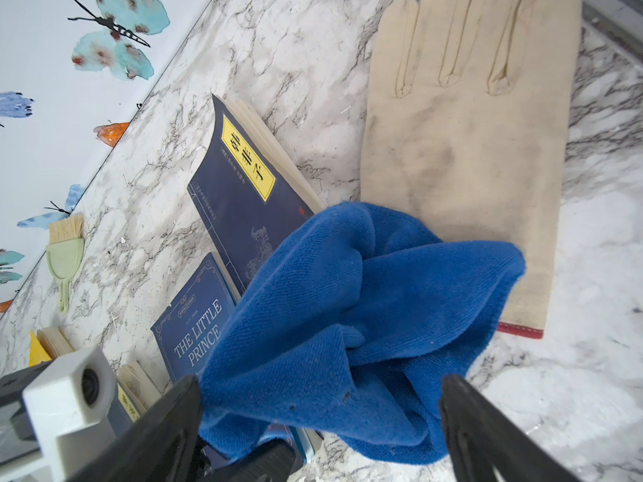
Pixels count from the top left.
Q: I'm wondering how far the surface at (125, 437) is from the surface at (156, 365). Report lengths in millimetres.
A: ~350 millimeters
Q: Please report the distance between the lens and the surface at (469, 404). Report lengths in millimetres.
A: 84 millimeters.
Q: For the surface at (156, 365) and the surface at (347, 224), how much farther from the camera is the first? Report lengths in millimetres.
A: 177 millimeters.
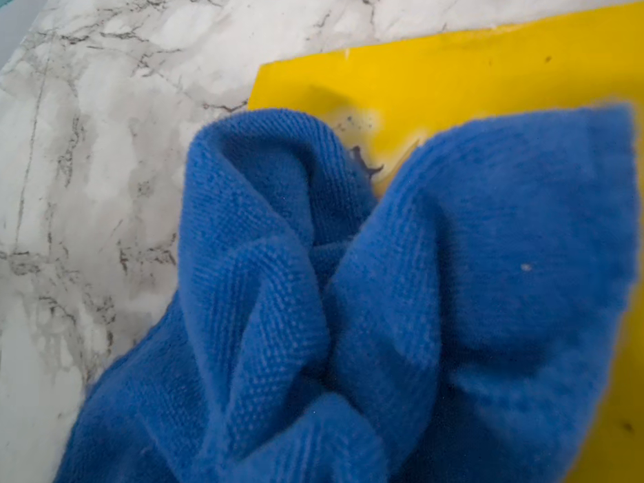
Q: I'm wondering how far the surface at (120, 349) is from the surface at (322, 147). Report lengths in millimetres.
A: ~110 millimeters
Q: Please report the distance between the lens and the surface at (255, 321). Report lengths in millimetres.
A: 88 millimeters.
